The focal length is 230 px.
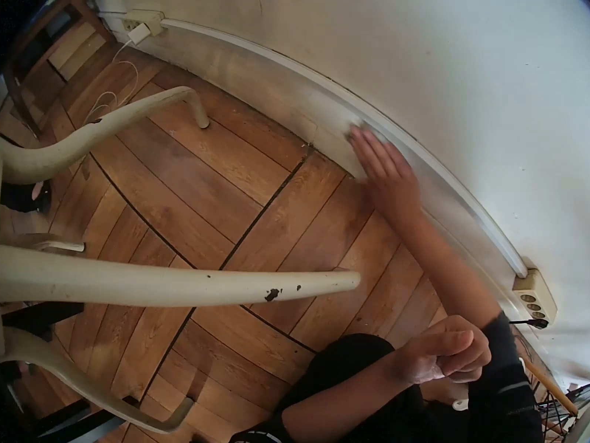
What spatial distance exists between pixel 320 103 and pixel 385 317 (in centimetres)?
39.3

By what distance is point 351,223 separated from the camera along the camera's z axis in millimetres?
413

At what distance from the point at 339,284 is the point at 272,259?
18.9cm

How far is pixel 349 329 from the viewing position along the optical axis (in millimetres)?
376

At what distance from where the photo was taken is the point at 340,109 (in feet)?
1.00

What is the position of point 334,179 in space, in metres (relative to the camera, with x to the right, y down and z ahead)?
(0.075, -0.080, 0.423)

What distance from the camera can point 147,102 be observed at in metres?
0.19

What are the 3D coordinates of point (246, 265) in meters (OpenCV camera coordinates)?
(-0.085, 0.075, 0.383)

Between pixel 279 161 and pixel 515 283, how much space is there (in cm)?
50.7

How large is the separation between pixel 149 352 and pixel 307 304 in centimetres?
34.4

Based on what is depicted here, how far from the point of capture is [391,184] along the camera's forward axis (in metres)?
0.31

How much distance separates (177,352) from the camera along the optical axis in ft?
1.11

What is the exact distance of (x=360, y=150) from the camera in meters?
0.32

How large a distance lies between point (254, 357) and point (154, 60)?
2.594ft

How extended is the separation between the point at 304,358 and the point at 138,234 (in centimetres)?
39.4

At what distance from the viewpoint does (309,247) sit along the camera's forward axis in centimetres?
39.8

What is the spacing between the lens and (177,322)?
0.35m

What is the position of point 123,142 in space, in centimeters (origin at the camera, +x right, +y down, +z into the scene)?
(-40.1, -18.2, 39.3)
